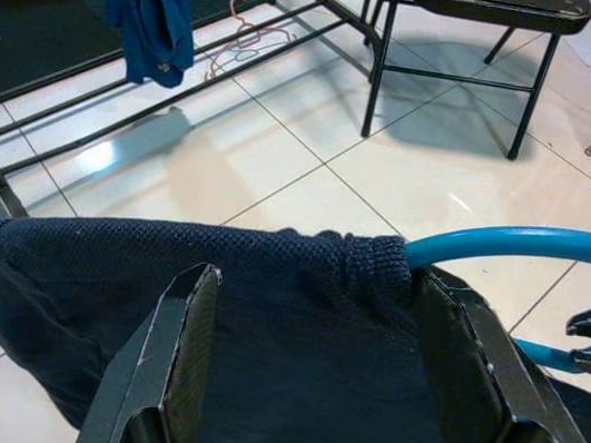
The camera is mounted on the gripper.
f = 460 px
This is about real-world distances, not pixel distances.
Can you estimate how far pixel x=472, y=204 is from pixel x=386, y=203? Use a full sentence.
A string stretched from pixel x=386, y=203 to pixel x=472, y=204 would measure 22.0 cm.
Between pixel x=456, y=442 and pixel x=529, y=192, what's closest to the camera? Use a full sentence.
Comparing how far pixel x=456, y=442 and pixel x=529, y=192 are from the camera, the nearer is pixel x=456, y=442.
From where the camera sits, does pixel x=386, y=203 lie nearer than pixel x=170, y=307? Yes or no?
no
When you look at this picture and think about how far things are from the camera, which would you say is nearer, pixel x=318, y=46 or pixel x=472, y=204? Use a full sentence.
Between pixel x=318, y=46 and pixel x=472, y=204, the one that comes first in depth is pixel x=472, y=204.
